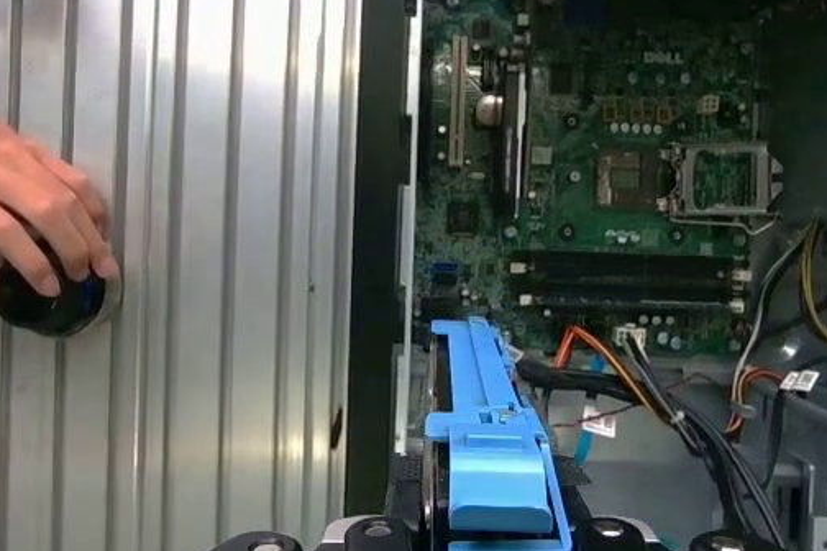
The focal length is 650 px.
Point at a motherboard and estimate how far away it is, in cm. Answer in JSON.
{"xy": [598, 173], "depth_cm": 43.9}
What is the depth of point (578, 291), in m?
0.431
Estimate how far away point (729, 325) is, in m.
0.441
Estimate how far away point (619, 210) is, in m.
0.441
